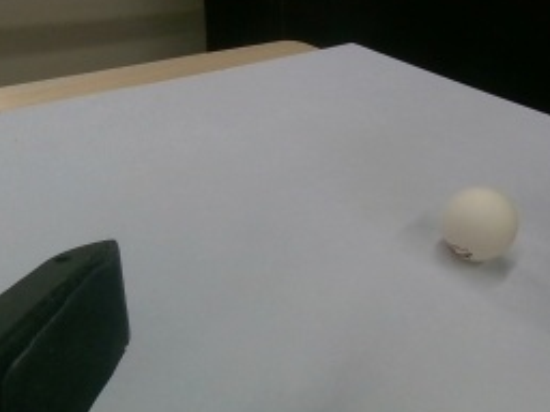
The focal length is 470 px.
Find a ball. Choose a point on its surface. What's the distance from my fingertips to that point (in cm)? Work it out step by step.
Where the fingertips would meet: pixel (338, 258), depth ~ 11.4 cm
Ball: pixel (480, 224), depth ~ 23.3 cm
Ahead = object depth - fingertip depth = 23.3 - 11.4 = 11.9 cm
Right of the fingertips ~ 8.1 cm
Down from the fingertips ~ -0.9 cm
Distance = sqrt(ahead**2 + right**2 + down**2) = sqrt(11.9**2 + 8.1**2 + (-0.9)**2) = 14.4 cm
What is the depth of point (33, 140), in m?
0.307
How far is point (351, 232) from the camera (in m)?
0.267
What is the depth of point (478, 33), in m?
0.873
